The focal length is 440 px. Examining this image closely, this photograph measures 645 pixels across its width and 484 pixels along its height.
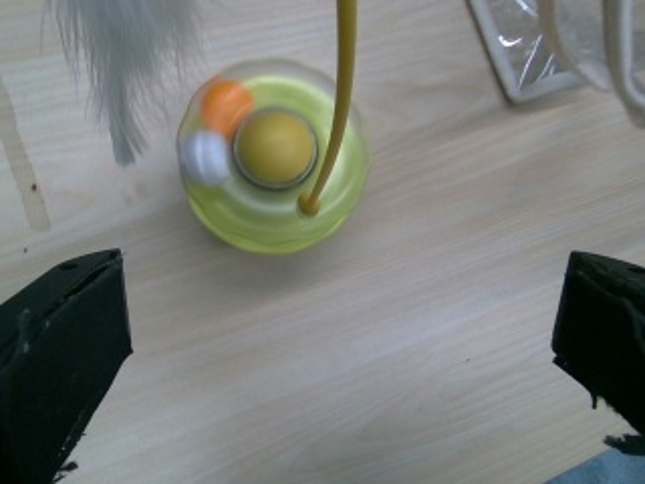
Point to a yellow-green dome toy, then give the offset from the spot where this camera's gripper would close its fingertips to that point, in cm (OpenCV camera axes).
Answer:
(275, 168), offset (-2.4, -3.8, 6.9)

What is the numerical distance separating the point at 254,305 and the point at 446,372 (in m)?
0.120

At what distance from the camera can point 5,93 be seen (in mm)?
217

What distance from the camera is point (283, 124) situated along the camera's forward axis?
0.182 metres

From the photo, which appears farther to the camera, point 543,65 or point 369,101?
point 543,65

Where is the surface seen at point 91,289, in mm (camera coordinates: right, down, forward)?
(-41, 8, 76)

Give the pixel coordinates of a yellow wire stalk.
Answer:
(343, 91)

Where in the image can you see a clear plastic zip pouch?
(609,51)

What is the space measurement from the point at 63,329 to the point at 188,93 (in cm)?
20.0

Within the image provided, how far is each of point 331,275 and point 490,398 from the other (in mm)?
123

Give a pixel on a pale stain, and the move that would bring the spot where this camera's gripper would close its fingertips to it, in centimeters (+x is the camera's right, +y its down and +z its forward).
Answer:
[15, 152], offset (-16.2, -5.4, 10.2)

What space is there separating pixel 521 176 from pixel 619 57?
12.9cm

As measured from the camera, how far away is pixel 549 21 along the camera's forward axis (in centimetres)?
19.2

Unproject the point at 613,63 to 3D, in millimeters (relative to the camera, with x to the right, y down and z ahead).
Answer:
(106, -65, 164)

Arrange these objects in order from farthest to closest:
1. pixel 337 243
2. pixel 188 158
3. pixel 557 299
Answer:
pixel 557 299
pixel 337 243
pixel 188 158

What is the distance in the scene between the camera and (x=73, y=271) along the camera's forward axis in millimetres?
79

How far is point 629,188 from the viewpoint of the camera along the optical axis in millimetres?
306

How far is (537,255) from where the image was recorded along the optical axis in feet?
0.932

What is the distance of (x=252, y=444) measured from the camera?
9.10 inches

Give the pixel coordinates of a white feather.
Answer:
(123,61)

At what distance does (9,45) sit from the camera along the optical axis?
219mm

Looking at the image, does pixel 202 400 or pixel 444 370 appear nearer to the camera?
pixel 202 400
